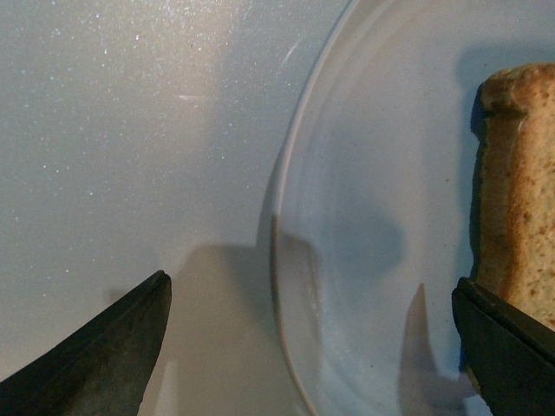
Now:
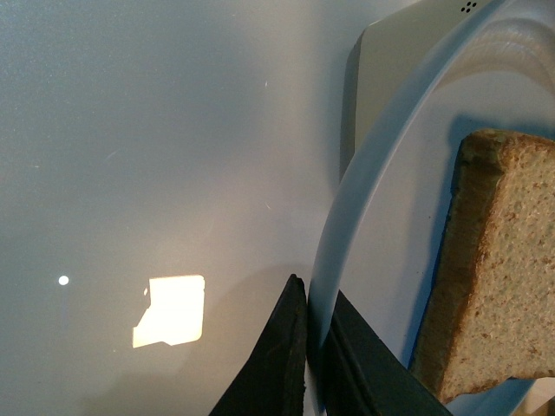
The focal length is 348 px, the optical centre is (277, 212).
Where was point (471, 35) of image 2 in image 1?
moved
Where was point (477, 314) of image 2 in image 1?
moved
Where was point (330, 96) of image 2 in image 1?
out of view
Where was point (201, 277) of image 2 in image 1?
out of view
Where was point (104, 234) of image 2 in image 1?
out of view
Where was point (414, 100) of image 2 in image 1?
moved
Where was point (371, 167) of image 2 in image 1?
moved
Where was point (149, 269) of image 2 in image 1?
out of view
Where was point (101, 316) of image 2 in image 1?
out of view
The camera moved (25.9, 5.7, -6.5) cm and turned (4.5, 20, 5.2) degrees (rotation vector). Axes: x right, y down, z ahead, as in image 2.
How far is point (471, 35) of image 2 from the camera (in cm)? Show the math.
Same point in image 1: it moved, so can't triangulate
Depth by eye ≈ 8.5 cm
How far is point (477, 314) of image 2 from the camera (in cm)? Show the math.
Same point in image 1: it moved, so can't triangulate
Depth by eye ≈ 13.4 cm
